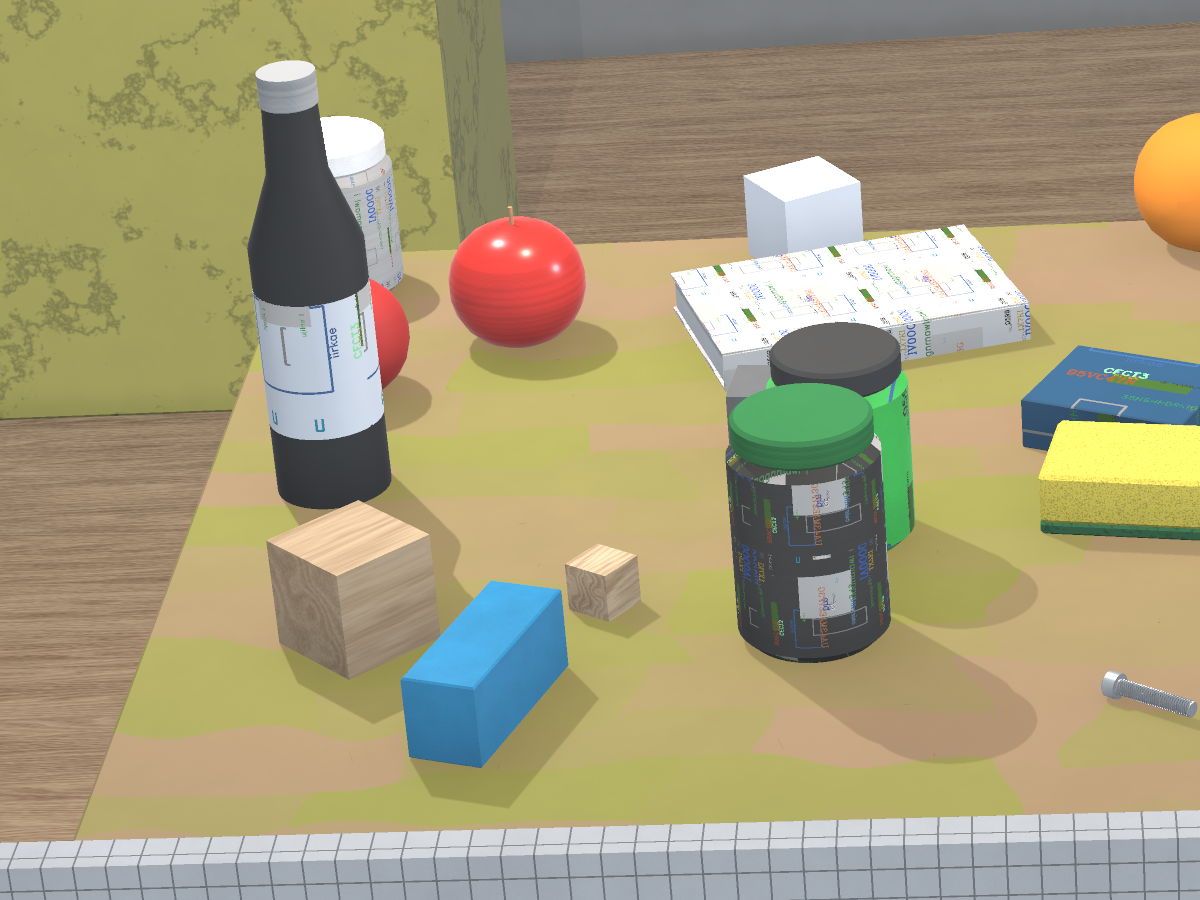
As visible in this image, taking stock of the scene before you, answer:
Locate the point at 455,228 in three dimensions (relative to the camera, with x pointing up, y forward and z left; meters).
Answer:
(0.228, 4.252, 0.148)

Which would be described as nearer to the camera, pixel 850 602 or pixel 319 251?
pixel 850 602

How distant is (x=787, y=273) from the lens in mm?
2317

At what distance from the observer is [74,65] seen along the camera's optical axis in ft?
13.799

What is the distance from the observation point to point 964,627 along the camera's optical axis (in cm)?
197.5

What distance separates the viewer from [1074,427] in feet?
6.849

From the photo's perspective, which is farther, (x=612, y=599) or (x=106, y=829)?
(x=612, y=599)

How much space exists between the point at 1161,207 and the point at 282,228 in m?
0.531

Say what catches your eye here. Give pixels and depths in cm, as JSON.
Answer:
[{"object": "jar", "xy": [807, 522], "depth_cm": 191.6}, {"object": "box", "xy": [1111, 393], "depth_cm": 213.0}]

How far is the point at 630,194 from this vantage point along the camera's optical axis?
189.90 inches

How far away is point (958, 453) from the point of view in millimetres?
2145

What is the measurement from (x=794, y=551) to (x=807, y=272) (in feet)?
1.377

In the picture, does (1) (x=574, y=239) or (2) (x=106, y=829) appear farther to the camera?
(1) (x=574, y=239)

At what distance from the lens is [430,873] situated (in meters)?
1.611

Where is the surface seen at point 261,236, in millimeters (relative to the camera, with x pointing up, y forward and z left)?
(108, 2093, 171)

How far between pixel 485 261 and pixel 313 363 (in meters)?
0.192

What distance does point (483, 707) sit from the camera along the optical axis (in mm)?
1885

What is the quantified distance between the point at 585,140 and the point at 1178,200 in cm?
270.9
